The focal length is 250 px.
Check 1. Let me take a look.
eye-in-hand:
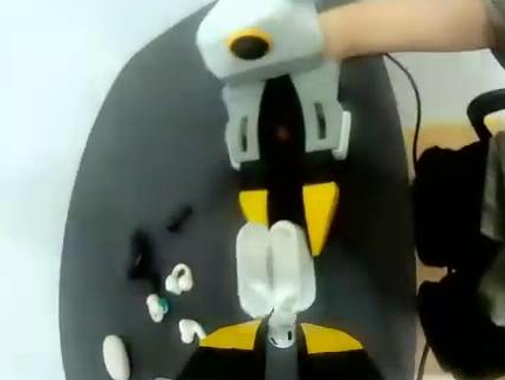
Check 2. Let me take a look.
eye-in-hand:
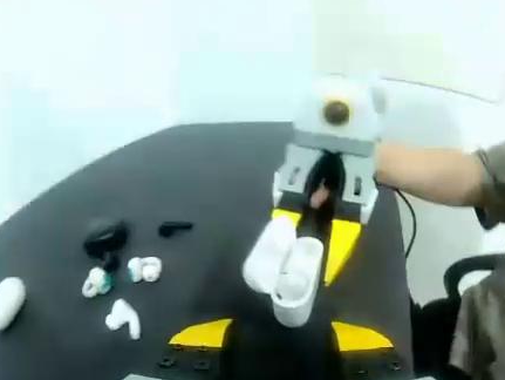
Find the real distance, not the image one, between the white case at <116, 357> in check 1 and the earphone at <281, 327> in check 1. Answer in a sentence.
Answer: The white case at <116, 357> in check 1 and the earphone at <281, 327> in check 1 are 25.6 cm apart.
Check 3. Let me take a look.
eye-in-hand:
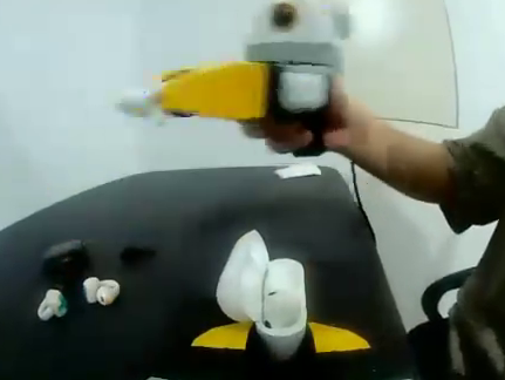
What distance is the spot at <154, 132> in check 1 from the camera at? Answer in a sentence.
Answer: The camera is separated from the spot at <154, 132> in check 1 by 35.2 cm.
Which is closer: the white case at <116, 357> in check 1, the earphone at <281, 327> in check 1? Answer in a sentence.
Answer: In the comparison between the white case at <116, 357> in check 1 and the earphone at <281, 327> in check 1, the closer to the camera is the earphone.
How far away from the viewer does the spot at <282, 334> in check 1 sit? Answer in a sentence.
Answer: The picture puts the spot at <282, 334> in check 1 at a depth of 10.7 cm.
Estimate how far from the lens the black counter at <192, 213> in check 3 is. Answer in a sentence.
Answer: The picture puts the black counter at <192, 213> in check 3 at a depth of 33.9 cm.
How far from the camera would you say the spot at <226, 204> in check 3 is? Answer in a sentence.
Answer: Measured from the camera, the spot at <226, 204> in check 3 is 36.7 cm away.
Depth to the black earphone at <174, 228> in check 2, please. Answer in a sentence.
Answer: From the lens, the black earphone at <174, 228> in check 2 is about 24.1 cm away.
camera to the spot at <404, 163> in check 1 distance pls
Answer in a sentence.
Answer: From where the picture was taken, the spot at <404, 163> in check 1 is about 16.2 cm away.
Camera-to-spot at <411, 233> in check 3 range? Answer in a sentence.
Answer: The scene depth at the spot at <411, 233> in check 3 is 65.7 cm.
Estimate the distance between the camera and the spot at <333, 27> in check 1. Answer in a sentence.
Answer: From where the picture was taken, the spot at <333, 27> in check 1 is about 18.5 cm away.
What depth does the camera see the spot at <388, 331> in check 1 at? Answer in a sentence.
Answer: The camera is separated from the spot at <388, 331> in check 1 by 12.6 cm.
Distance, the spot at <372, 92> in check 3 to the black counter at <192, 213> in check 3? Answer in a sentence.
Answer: From the spot at <372, 92> in check 3 to the black counter at <192, 213> in check 3 it is 59.6 cm.
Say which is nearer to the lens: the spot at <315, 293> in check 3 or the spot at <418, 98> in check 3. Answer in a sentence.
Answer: Looking at the spot at <315, 293> in check 3 and the spot at <418, 98> in check 3, what sits nearer the lens is the spot at <315, 293> in check 3.
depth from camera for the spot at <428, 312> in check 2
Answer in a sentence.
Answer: Relative to the camera, the spot at <428, 312> in check 2 sits at a depth of 29.7 cm.
